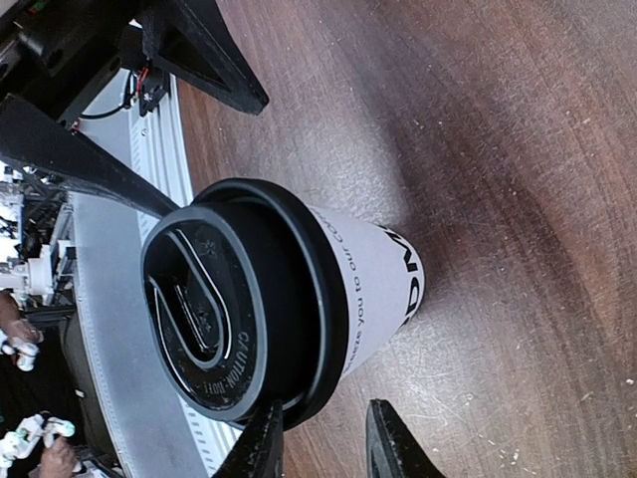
What's the z-distance of the point at column 209, row 401 from the camera?
(A) 3.8 inches
(B) 7.9 inches
Answer: A
how far away is the point at column 535, row 345 from the camera in this shot
(A) 9.0 inches
(B) 5.6 inches
Answer: B
How much further away from here is the point at column 376, row 382 than the point at column 454, row 381?
(A) 1.1 inches
(B) 2.3 inches
Answer: A
